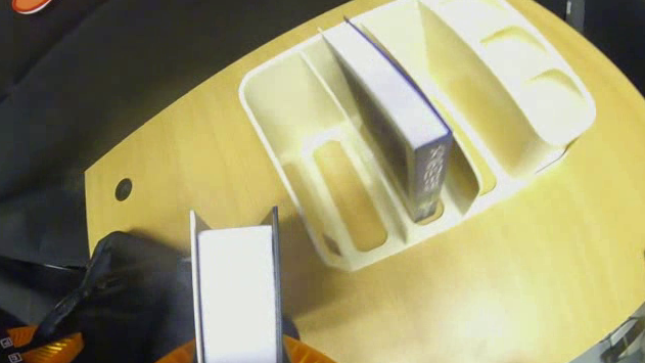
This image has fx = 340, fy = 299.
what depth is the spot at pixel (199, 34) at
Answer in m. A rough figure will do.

0.48 m.

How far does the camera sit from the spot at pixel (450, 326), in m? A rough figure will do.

0.35 m.

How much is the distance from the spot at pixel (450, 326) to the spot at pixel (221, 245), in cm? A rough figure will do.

36 cm.

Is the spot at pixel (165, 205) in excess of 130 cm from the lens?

No.

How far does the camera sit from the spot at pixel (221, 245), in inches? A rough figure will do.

5 in.

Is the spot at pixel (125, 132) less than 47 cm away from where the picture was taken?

No.

